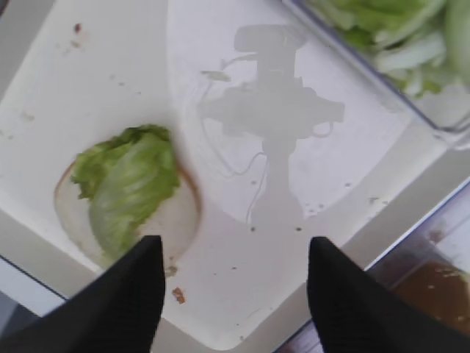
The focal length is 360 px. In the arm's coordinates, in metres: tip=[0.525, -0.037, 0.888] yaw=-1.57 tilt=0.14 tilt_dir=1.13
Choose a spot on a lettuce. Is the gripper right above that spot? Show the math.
Lettuce: pixel (126, 174)
Going straight down, the gripper lands at: (257, 161)
Offset right in the image ≈ -0.071 m
Offset up in the image ≈ 0.001 m
Image right, in the arm's axes = (cos(yaw), sin(yaw)) = (cos(-1.57), sin(-1.57)) = (0.001, -1.000)
Image up, in the arm's axes = (-sin(yaw), cos(yaw)) = (1.000, 0.001)
Move = offset right * image right + offset up * image up = -0.071 * (0.001, -1.000) + 0.001 * (1.000, 0.001) = (0.001, 0.071) m
Goal = tip + move = (0.525, -0.037) + (0.001, 0.071) = (0.526, 0.034) m
Distance to move = sqrt(0.001^2 + 0.071^2) = 0.071 m
Lined up (within 0.02 m)? 0.071 >= 0.02, so no
